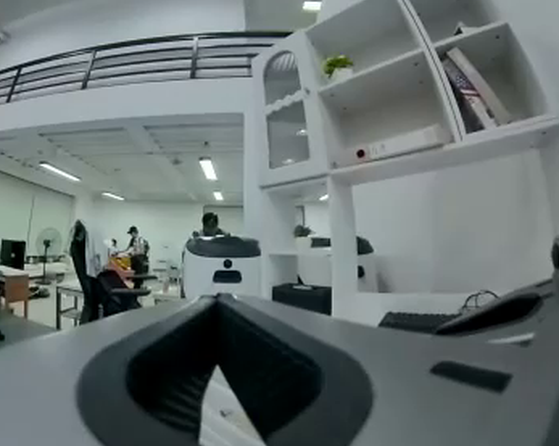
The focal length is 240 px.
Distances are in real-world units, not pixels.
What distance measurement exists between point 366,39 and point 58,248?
6335 millimetres

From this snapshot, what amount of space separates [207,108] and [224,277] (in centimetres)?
190.1

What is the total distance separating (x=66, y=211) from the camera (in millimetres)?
4287

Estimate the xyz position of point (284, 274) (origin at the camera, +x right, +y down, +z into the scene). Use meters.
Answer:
(0.023, 0.214, 1.039)

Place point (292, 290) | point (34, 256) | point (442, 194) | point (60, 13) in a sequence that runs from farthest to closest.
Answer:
point (34, 256)
point (60, 13)
point (442, 194)
point (292, 290)

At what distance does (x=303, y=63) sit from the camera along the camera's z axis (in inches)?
34.35

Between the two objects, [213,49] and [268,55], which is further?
[213,49]

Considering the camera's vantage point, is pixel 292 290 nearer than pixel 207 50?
Yes

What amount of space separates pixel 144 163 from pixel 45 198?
2738 millimetres

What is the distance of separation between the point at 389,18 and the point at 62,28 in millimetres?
4961

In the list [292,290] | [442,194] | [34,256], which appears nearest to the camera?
[292,290]

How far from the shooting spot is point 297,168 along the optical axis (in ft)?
2.93

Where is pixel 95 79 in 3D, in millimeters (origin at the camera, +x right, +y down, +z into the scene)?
(-2387, -1885, 2260)

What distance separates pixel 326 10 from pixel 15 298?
5140 millimetres

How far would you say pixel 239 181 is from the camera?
4969 mm

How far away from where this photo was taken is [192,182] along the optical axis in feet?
16.49

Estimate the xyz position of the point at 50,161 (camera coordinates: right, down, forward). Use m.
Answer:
(-4.435, -1.060, 3.328)

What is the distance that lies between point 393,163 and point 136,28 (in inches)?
160.11

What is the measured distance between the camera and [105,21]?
2396 mm

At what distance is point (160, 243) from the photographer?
490.7 cm

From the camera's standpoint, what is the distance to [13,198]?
320.4cm

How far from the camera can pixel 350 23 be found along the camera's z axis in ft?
2.72

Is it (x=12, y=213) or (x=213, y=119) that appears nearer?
(x=213, y=119)
